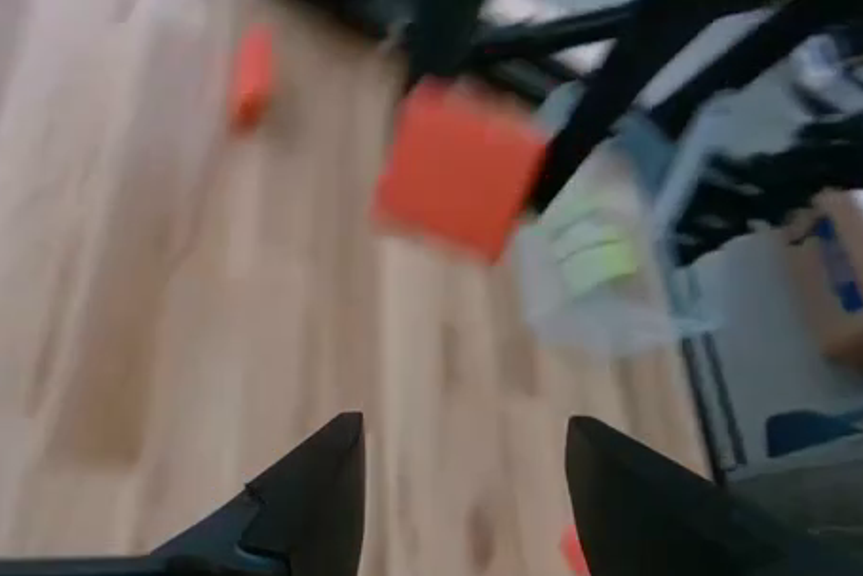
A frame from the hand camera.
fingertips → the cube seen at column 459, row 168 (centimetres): 5.9
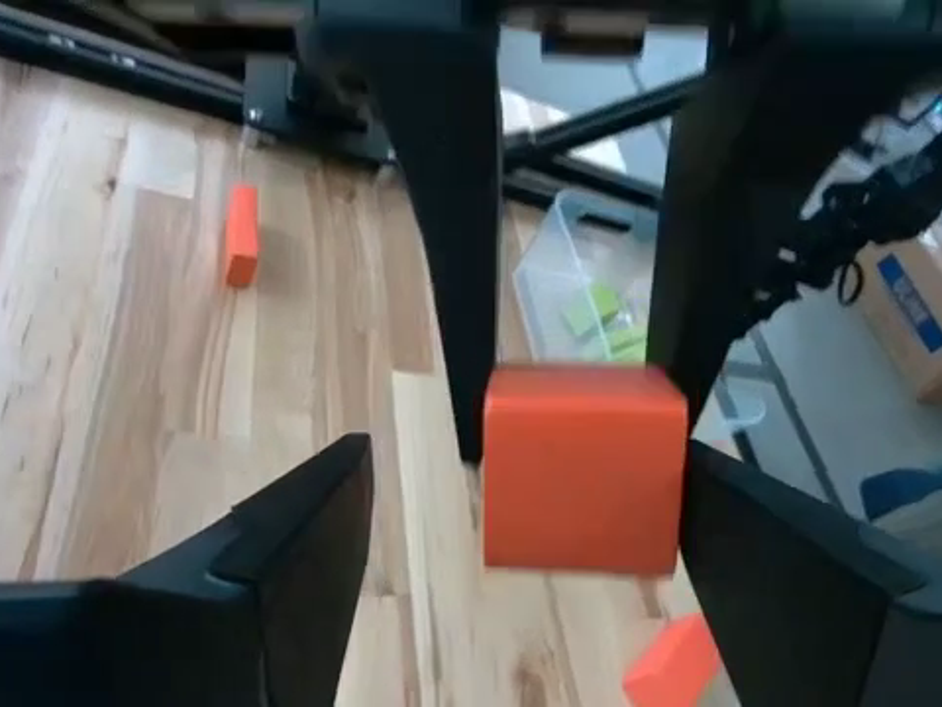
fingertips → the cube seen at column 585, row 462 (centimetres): 1.4
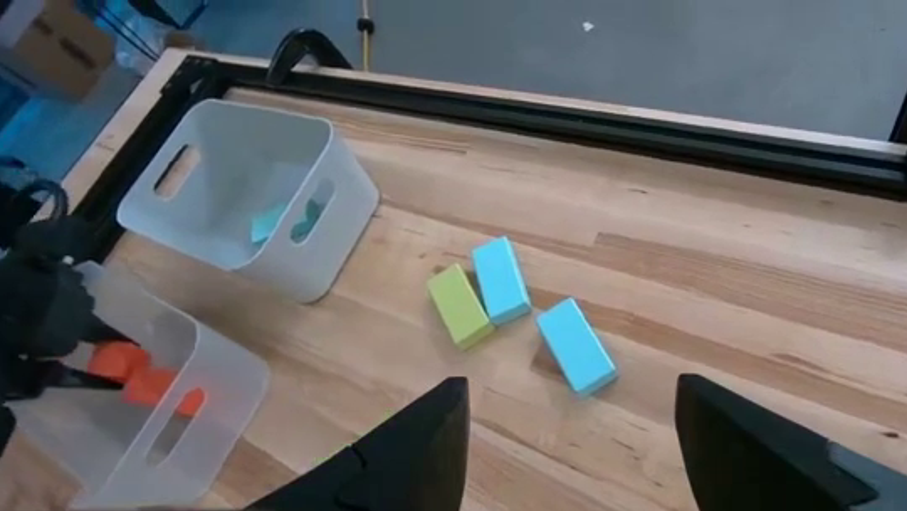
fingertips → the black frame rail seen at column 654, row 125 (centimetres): 34.9
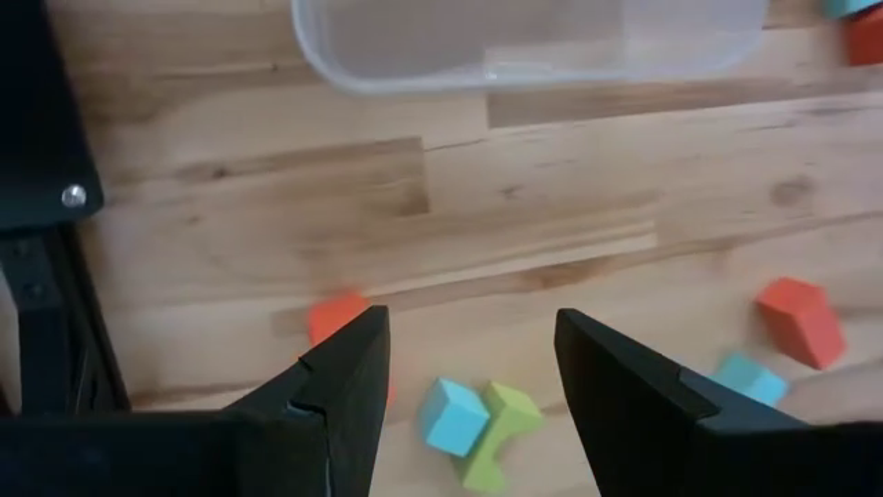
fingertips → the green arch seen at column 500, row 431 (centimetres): 19.1
